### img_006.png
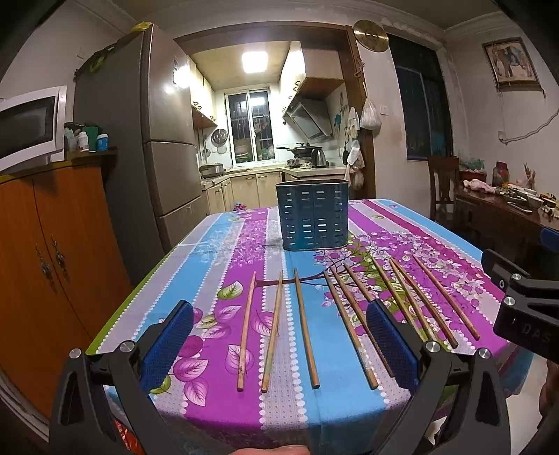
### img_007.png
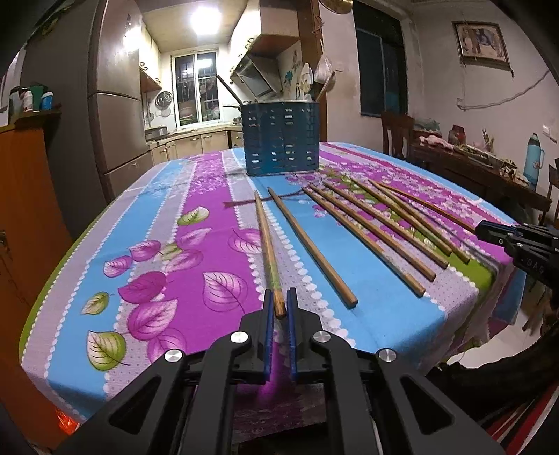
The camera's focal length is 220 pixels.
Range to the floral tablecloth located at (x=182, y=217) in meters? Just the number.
0.266
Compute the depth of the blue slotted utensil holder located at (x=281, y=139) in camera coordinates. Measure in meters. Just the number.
0.368
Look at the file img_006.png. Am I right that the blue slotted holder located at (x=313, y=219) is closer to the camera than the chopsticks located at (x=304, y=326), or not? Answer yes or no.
No
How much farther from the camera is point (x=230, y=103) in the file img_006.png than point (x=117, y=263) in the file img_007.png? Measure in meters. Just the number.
2.998
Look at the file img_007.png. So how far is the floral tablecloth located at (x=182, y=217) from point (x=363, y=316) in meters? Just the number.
0.244
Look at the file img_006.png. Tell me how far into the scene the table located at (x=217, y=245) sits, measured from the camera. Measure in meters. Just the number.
0.553
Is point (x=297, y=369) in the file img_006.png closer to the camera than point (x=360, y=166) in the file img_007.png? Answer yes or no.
Yes
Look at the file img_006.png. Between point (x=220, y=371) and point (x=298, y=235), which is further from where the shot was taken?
point (x=298, y=235)
